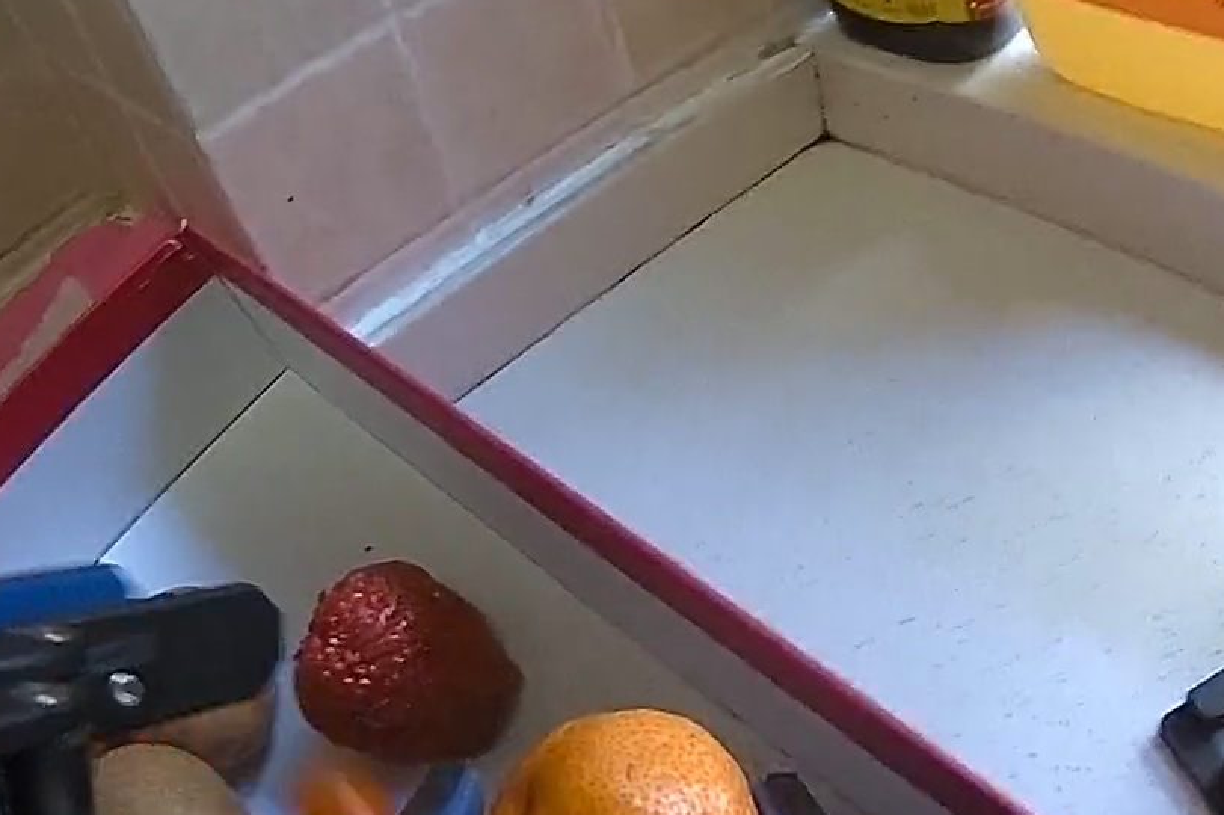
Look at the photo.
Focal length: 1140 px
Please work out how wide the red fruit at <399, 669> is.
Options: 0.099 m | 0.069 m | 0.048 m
0.048 m
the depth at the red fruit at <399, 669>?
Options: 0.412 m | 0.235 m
0.235 m
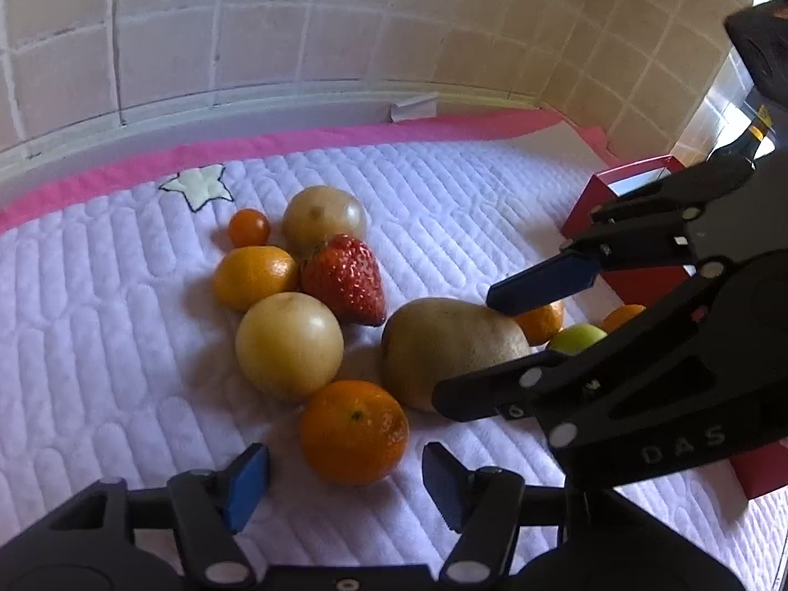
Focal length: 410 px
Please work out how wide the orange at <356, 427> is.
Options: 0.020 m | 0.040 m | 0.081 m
0.040 m
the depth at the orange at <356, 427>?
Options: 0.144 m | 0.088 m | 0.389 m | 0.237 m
0.144 m
